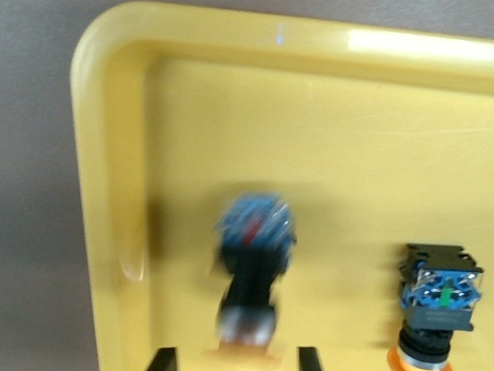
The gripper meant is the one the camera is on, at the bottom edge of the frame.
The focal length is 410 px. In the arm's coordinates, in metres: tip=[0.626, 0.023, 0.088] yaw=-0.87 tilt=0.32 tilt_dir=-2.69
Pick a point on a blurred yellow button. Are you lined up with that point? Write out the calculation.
Blurred yellow button: at (251, 269)
Where the gripper would land: (250, 291)
Gap right in the picture ≈ 0.001 m
Gap up in the picture ≈ 0.012 m
Picture right, in the arm's axes = (cos(yaw), sin(yaw)) = (cos(-0.87), sin(-0.87)) = (0.645, -0.764)
Picture up, in the arm's axes = (-sin(yaw), cos(yaw)) = (0.764, 0.645)
Move = gap right × picture right + gap up × picture up = 0.001 × (0.645, -0.764) + 0.012 × (0.764, 0.645) = (0.010, 0.007) m
New position = tip + move = (0.626, 0.023) + (0.010, 0.007) = (0.636, 0.030) m
Distance to move = √(0.010² + 0.007²) = 0.012 m
Lined up (within 0.02 m)? 0.012 < 0.02, so yes
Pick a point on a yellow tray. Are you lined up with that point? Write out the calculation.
Yellow tray: at (114, 176)
Where the gripper would land: (250, 291)
Gap right in the picture ≈ -0.070 m
Gap up in the picture ≈ 0.057 m
Picture right, in the arm's axes = (cos(yaw), sin(yaw)) = (cos(-0.87), sin(-0.87)) = (0.645, -0.764)
Picture up, in the arm's axes = (-sin(yaw), cos(yaw)) = (0.764, 0.645)
Move = gap right × picture right + gap up × picture up = -0.070 × (0.645, -0.764) + 0.057 × (0.764, 0.645) = (-0.002, 0.090) m
New position = tip + move = (0.626, 0.023) + (-0.002, 0.090) = (0.624, 0.113) m
Distance to move = √((-0.002)² + 0.090²) = 0.090 m
Lined up (within 0.02 m)? 0.090 ≥ 0.02, so no
